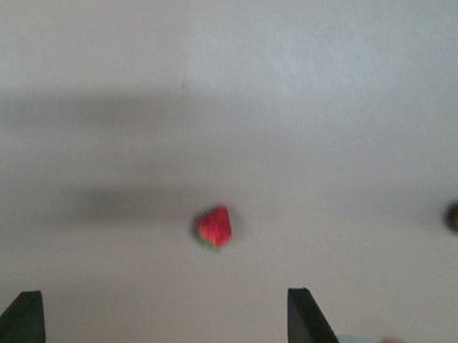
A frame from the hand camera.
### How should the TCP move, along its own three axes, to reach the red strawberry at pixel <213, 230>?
30 mm right, 35 mm down, 190 mm forward.

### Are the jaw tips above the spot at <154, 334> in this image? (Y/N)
Y.

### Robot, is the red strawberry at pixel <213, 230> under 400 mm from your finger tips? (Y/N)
Y.

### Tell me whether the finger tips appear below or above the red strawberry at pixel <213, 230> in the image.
Below.

